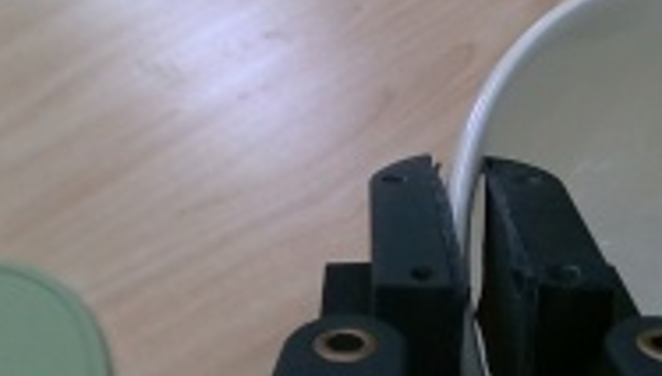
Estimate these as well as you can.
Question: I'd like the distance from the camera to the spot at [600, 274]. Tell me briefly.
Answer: Roughly 75 millimeters.

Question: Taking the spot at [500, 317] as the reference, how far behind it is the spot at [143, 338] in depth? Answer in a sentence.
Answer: The spot at [143, 338] is 180 millimeters farther back.

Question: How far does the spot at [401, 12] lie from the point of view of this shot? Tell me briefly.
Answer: Maybe 355 millimeters.

